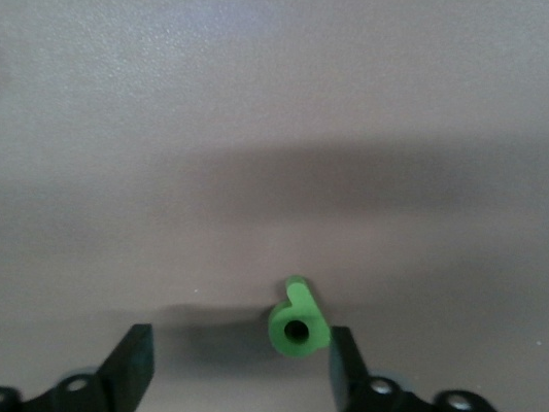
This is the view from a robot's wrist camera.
(1) Can you measure the surface at (314, 164) to the surface at (72, 84)?
Solution: 4.0 inches
(2) What's the depth to the surface at (233, 349)?
Solution: 7.0 inches
(3) How far is it from the surface at (233, 349) over to the surface at (54, 220)?
Solution: 3.7 inches
(4) Does the surface at (199, 378) lie beyond 10 inches of the camera?
Solution: no
(5) distance camera the surface at (54, 220)
Solution: 6.5 inches
